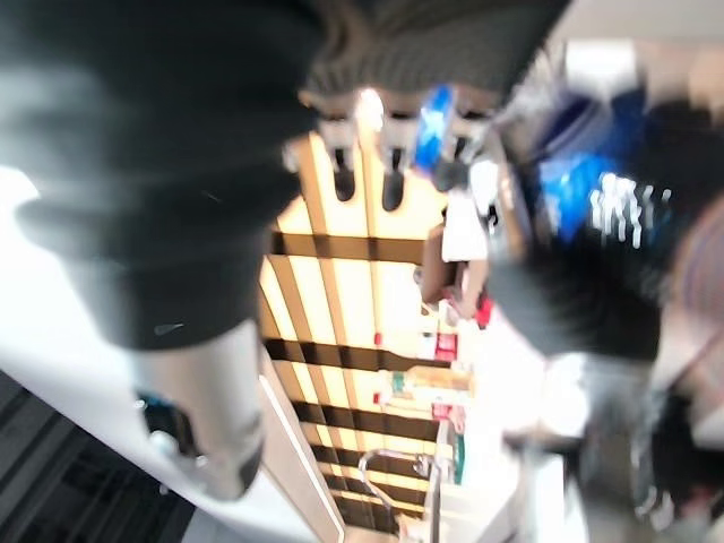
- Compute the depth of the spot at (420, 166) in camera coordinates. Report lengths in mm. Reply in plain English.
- The z-distance from the camera to the spot at (420, 166) is 157 millimeters.
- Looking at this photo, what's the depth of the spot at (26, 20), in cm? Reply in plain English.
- The spot at (26, 20) has a depth from the camera of 3.7 centimeters.
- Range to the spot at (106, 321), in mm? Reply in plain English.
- Relative to the camera, the spot at (106, 321) sits at a depth of 60 millimeters.
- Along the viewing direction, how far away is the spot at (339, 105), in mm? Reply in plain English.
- From the lens, the spot at (339, 105) is about 110 millimeters away.
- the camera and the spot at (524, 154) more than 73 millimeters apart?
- Yes
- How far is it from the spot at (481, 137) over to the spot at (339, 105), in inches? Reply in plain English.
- The segment joining the spot at (481, 137) and the spot at (339, 105) has a length of 1.8 inches.
